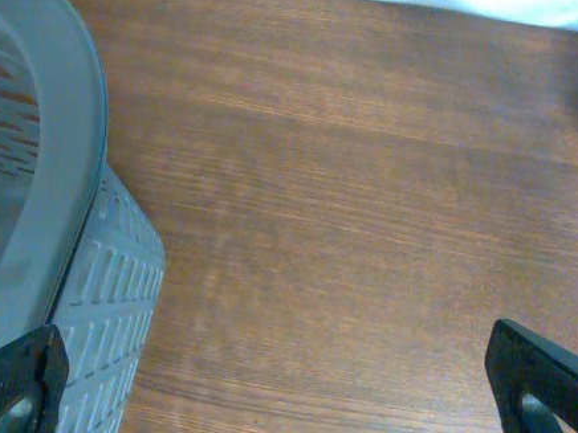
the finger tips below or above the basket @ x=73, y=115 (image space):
Below.
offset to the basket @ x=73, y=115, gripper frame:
Left by 6.2 cm / up by 3.7 cm / forward by 5.7 cm.
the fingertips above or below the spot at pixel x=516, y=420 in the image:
Above.
